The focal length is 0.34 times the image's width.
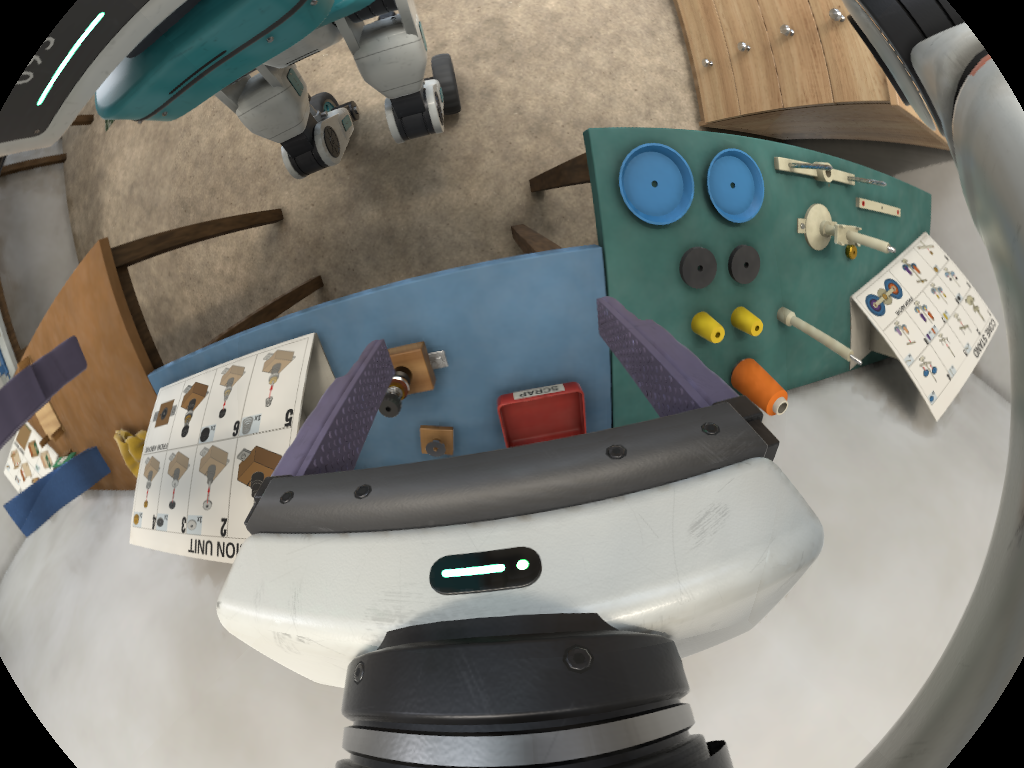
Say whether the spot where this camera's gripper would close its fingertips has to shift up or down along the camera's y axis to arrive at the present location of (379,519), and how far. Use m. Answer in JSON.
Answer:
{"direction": "down", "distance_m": 0.058}

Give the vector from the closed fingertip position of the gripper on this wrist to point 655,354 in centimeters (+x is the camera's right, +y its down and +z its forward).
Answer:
(6.8, 1.8, -7.7)

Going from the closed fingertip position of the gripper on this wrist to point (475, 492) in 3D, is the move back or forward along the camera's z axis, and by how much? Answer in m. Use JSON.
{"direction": "back", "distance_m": 0.136}

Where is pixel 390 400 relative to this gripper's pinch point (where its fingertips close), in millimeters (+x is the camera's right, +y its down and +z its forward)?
(-119, 47, 157)

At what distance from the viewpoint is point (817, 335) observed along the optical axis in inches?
14.65

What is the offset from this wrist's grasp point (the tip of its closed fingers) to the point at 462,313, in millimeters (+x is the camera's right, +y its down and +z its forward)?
(-50, -59, 224)

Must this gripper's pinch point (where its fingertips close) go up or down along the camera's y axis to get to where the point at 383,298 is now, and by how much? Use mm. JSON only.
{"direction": "up", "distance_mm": 78}

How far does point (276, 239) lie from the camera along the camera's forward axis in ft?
3.37

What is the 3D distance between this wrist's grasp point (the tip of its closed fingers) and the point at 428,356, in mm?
264

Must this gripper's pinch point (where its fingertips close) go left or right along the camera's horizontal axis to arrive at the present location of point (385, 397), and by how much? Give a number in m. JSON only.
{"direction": "left", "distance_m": 0.126}

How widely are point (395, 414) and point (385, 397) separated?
0.88 inches

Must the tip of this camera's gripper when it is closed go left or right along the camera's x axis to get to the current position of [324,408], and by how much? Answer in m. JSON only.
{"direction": "left", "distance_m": 0.069}

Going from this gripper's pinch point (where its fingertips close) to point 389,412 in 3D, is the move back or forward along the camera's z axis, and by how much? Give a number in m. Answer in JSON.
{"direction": "forward", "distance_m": 0.163}

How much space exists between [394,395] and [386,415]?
0.080ft

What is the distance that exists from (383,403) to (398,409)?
18 mm

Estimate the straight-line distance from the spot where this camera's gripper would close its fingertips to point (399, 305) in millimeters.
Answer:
258

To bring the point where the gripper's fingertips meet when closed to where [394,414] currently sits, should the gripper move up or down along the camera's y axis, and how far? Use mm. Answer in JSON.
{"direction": "down", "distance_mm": 63}

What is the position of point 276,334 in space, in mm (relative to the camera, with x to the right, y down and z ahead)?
(-336, -71, 418)

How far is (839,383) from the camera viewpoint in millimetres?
514

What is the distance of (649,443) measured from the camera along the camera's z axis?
73 millimetres
